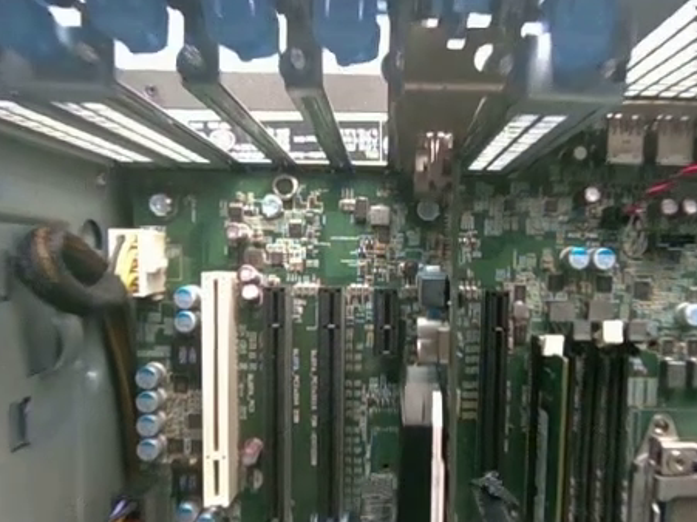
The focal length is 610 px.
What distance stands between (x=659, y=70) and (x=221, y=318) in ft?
0.526

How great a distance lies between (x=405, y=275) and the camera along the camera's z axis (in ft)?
0.755

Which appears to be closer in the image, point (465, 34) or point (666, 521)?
point (465, 34)

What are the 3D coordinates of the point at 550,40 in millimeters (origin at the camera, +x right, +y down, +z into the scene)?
(38, -41, 113)

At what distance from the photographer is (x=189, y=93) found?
13.9 centimetres

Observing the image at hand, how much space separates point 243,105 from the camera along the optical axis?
0.474 ft

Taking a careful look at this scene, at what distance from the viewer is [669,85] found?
0.579ft

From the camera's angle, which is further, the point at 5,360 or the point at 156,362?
the point at 156,362

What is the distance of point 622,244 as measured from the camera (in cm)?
22.4

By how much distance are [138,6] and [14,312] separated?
0.342ft

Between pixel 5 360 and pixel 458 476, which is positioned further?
pixel 458 476

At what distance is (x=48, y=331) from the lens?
194mm

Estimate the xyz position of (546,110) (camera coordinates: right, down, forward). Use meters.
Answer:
(0.042, -0.032, 0.129)

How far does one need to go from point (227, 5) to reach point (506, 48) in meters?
0.052

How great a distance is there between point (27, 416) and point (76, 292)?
40mm

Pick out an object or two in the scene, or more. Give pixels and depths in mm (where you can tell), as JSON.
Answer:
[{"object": "motherboard", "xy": [328, 238], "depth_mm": 232}, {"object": "gpu", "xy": [424, 493]}]

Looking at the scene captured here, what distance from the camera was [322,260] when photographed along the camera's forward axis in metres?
0.233

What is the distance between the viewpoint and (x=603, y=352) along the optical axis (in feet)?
0.708
